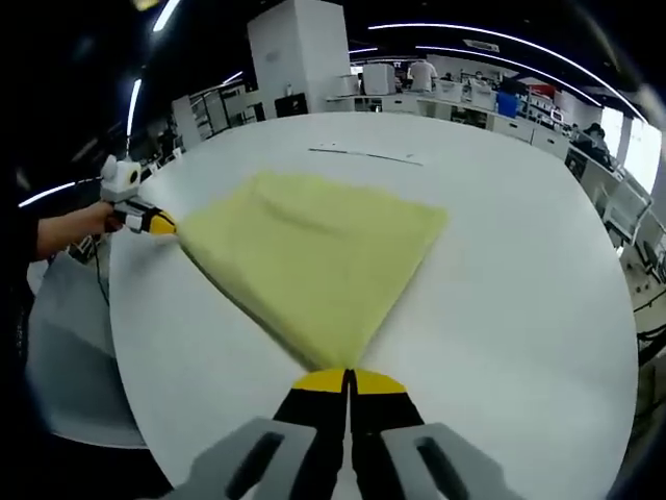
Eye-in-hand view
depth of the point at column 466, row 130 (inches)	22
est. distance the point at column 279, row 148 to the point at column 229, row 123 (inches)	239
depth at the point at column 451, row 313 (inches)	6
